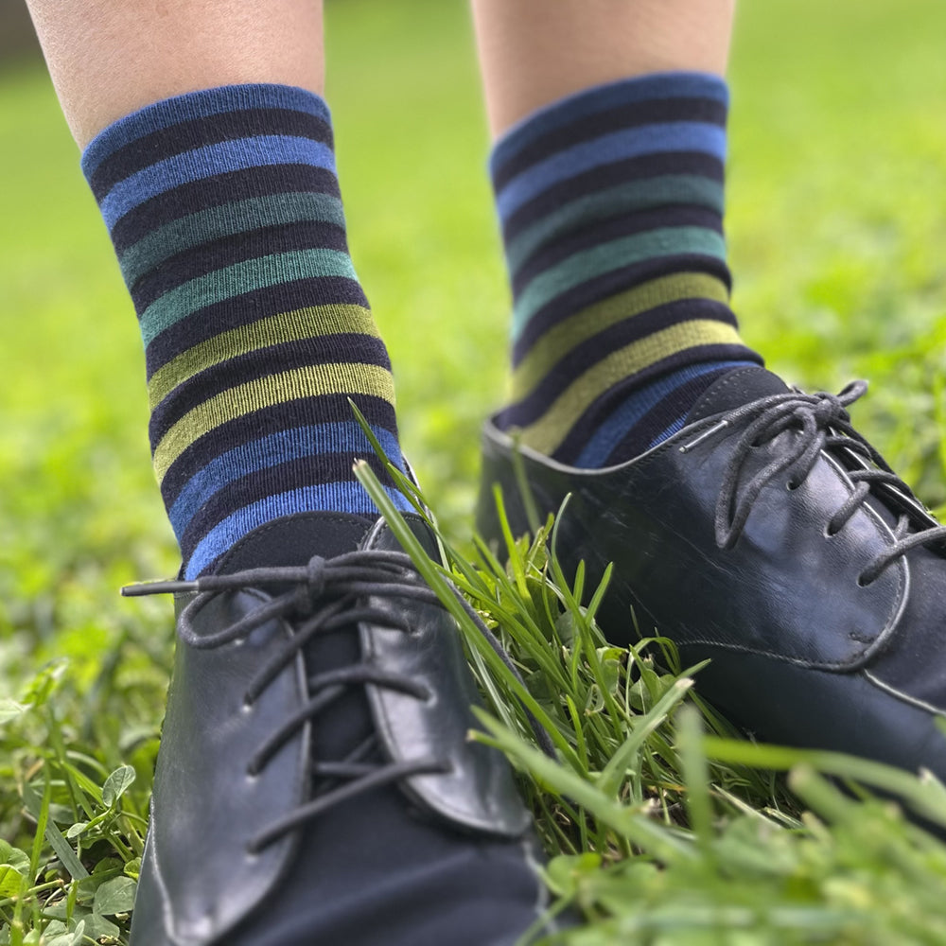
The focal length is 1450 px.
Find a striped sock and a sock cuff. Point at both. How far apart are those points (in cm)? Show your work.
Striped sock: pixel (245, 308), depth: about 52.1 cm
Sock cuff: pixel (201, 112), depth: about 50.9 cm
Offset in the image plane: about 6.9 cm
Depth offset = 52.1 - 50.9 = 1.2 cm
Total distance = sqrt(offset in the image plane^2 + depth offset^2) = sqrt(6.9^2 + 1.2^2) = 7.0 cm
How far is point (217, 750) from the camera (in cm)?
45.5
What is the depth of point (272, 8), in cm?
52.1
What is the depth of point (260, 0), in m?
0.515
